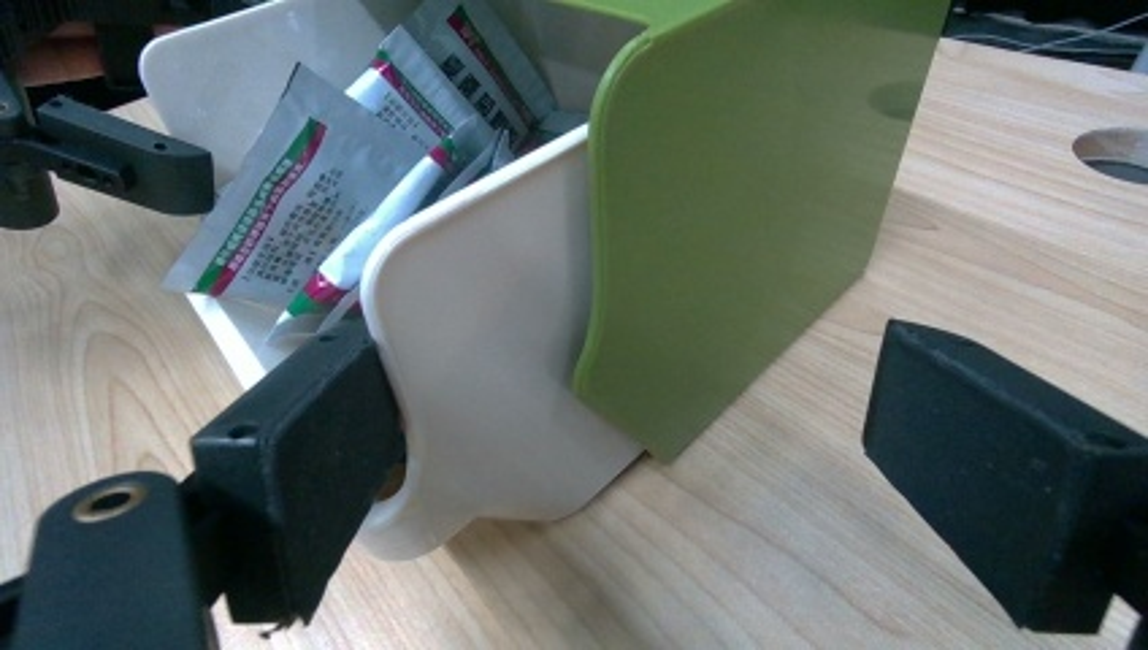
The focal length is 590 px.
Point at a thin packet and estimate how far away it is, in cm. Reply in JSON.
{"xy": [328, 161], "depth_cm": 16.0}
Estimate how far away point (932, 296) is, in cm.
21.7
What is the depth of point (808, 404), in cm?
19.0
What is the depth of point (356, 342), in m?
0.083
